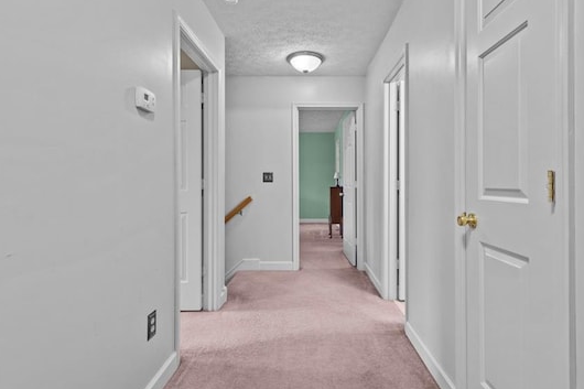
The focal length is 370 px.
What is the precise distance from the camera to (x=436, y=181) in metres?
1.86

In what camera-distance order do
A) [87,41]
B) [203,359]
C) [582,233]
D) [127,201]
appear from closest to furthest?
[582,233] → [87,41] → [127,201] → [203,359]

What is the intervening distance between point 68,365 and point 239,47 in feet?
9.45

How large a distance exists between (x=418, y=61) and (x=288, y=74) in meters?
2.21

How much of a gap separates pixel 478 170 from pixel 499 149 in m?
0.15

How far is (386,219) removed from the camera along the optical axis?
127 inches

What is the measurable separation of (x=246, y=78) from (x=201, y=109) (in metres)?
1.45

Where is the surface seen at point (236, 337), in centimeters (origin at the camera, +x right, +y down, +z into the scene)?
(-36, 93, 244)

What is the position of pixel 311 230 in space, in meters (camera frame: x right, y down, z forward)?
(0.42, 0.77, 7.85)

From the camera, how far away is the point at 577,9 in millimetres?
857

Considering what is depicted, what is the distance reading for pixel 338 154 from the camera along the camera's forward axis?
760cm

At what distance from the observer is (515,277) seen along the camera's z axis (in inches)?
45.7

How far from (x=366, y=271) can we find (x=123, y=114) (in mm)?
3258

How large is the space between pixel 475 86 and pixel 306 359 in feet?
5.42

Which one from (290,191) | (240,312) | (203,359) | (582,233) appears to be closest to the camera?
(582,233)

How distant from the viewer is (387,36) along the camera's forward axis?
2972 millimetres

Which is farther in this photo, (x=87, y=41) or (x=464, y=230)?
(x=464, y=230)

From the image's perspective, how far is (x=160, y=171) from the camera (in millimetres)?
1806

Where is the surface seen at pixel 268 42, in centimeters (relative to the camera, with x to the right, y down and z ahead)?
(-20, -133, 320)

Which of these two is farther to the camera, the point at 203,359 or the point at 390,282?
the point at 390,282

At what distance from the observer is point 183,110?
2956 mm

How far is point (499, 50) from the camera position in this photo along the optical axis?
122 centimetres

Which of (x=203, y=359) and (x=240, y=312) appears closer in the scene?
(x=203, y=359)
